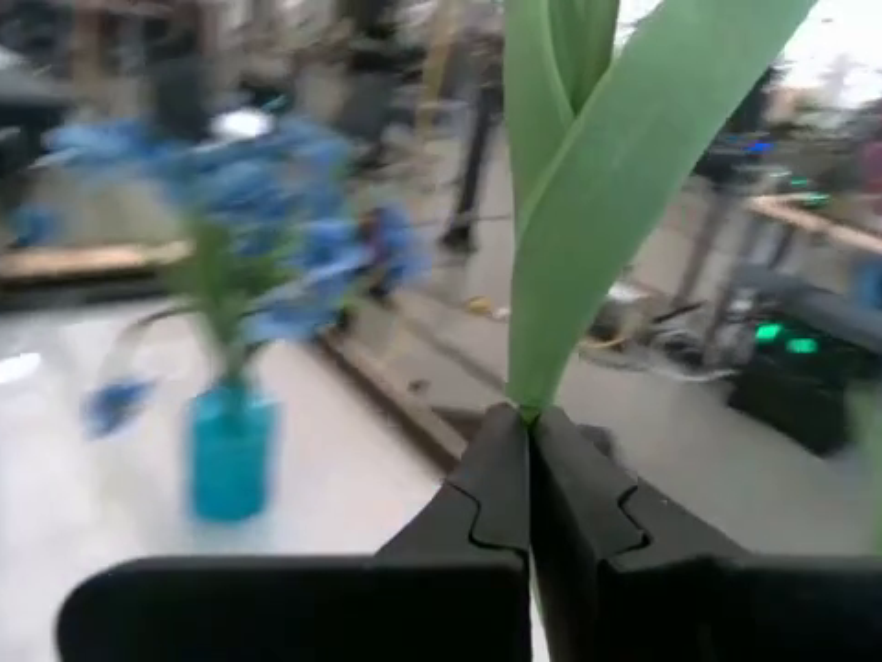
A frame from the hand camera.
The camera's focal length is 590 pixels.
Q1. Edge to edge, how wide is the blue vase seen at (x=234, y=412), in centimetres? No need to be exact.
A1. 6 cm

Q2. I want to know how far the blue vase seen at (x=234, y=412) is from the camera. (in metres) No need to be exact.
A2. 0.42 m

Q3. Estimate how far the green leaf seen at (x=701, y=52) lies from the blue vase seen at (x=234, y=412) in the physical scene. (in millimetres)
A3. 402 mm

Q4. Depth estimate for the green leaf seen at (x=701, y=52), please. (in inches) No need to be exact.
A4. 3 in

